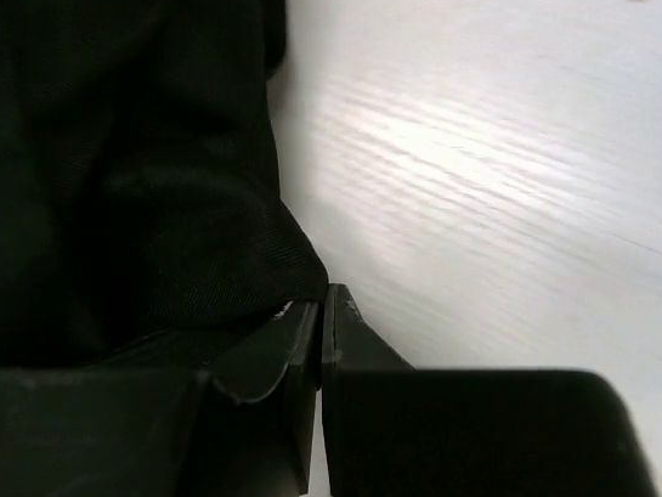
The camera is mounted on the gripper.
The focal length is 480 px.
<question>If I'm looking through this camera, how far away is pixel column 34, row 261 (mm)?</question>
<answer>Close to 171 mm.</answer>
<question>Is pixel column 167, row 153 less than 300 mm out from the lens?</question>
<answer>yes</answer>
<question>Based on this photo, what's the distance between pixel column 287, row 229 and pixel column 34, row 261 (mm)?</question>
<answer>It comes to 91 mm.</answer>
<question>I want to know how far pixel column 105, row 137 is from the camera. [mm]</question>
<answer>The depth is 186 mm.</answer>
<question>For this image, determine the depth of pixel column 210, row 4. [mm]</question>
<answer>Roughly 197 mm from the viewpoint.</answer>
